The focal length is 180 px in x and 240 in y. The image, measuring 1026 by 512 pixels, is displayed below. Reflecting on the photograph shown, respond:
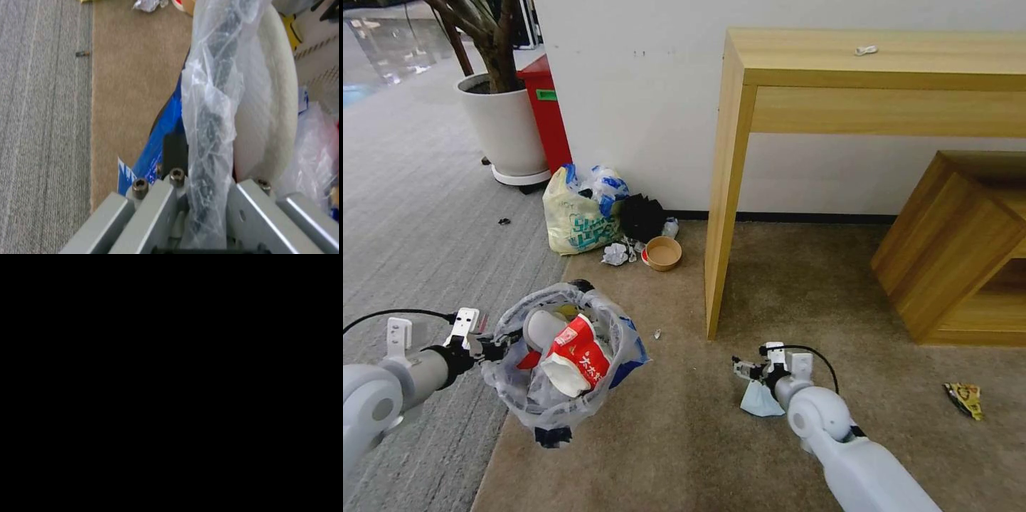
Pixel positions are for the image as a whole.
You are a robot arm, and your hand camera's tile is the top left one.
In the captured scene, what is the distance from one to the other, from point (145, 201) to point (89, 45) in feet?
1.957

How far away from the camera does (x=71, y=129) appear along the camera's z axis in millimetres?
474

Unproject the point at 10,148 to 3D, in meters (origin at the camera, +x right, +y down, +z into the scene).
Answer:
(-0.383, 0.039, 0.436)

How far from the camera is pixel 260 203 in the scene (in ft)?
0.250

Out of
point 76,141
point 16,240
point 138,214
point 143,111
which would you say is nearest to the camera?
point 138,214

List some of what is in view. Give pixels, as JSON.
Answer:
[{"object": "clear bag", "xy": [211, 119]}, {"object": "white slipper", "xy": [267, 119]}]

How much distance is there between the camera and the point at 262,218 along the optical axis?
0.235 ft

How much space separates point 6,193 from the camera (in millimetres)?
401

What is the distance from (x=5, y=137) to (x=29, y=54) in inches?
8.03

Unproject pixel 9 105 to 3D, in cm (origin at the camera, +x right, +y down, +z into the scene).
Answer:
(-41.9, -4.2, 47.4)

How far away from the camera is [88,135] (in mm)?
476

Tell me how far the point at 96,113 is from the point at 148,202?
46.1 cm

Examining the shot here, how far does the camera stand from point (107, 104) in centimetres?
51.2

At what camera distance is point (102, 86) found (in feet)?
1.740

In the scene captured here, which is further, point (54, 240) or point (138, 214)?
point (54, 240)

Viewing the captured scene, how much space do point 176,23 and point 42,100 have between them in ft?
1.523

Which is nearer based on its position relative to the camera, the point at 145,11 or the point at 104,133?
the point at 104,133

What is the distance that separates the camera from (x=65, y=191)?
420mm
